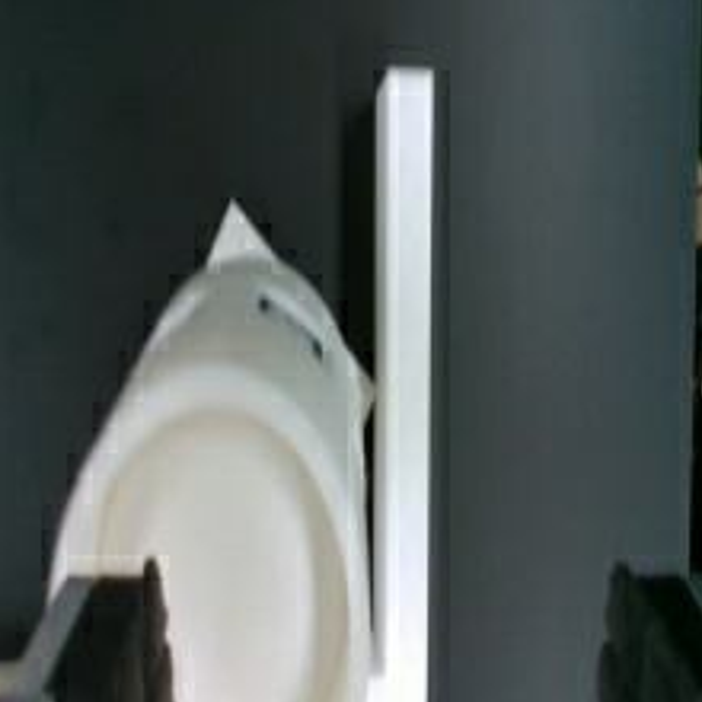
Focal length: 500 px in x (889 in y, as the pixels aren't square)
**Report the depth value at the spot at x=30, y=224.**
That's 23.2 cm.

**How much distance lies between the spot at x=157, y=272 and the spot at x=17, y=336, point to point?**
Approximately 6.5 cm.

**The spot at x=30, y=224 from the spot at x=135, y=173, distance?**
Looks like 4.8 cm.

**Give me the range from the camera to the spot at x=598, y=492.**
The camera is 27.8 cm from the spot at x=598, y=492.

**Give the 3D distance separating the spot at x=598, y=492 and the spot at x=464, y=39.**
Best guess: 15.6 cm.

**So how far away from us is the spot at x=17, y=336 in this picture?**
I'd say 23.4 cm.

